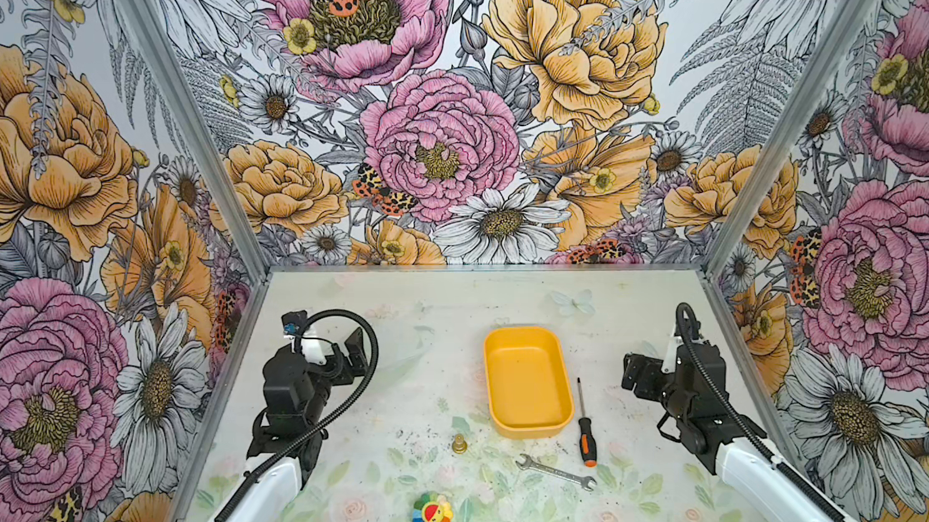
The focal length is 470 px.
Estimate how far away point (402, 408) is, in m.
0.987
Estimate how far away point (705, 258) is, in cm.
127.0
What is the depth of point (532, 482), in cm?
88.5
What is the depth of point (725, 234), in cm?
117.2
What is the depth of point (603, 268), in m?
1.288
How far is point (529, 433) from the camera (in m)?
0.940
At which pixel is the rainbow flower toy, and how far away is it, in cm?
(433, 512), 83.1 cm
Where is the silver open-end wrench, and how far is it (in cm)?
(527, 462), 90.8 cm
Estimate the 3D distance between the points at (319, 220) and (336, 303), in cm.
20.8
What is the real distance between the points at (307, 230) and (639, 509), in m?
0.968
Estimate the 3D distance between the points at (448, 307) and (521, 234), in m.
0.265
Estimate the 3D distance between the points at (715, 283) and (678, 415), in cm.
72.6
